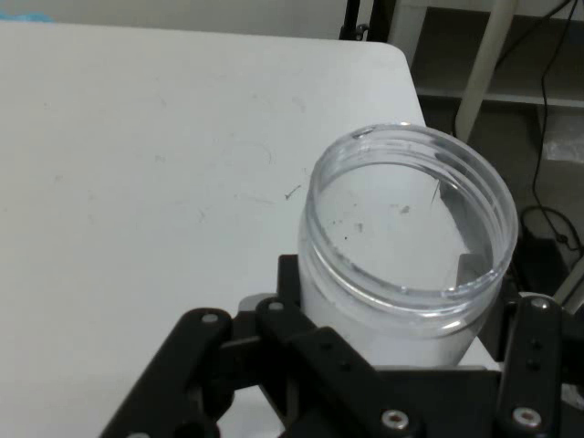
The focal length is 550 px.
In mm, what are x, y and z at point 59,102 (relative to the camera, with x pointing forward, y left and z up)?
(545, 228, 113)

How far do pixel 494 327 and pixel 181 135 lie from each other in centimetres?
41.1

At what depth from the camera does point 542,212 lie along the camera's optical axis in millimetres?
1208

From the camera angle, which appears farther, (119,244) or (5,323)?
(119,244)

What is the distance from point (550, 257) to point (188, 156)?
0.87 m

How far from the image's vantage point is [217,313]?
5.64 inches

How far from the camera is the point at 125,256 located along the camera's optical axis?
0.43 m

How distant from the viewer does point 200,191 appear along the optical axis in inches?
18.84

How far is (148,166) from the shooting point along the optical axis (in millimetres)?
495

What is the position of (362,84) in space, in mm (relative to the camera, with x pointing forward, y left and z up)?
(599, -76, 145)

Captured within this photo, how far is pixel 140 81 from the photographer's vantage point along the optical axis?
22.65 inches

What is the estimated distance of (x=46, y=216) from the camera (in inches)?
17.67

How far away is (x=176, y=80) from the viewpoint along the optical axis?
22.86 inches

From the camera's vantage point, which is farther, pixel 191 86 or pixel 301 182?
pixel 191 86

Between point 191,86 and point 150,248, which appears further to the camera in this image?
point 191,86

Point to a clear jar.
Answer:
(405,246)

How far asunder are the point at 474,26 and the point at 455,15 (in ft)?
0.20

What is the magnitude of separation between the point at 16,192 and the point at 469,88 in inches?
33.95
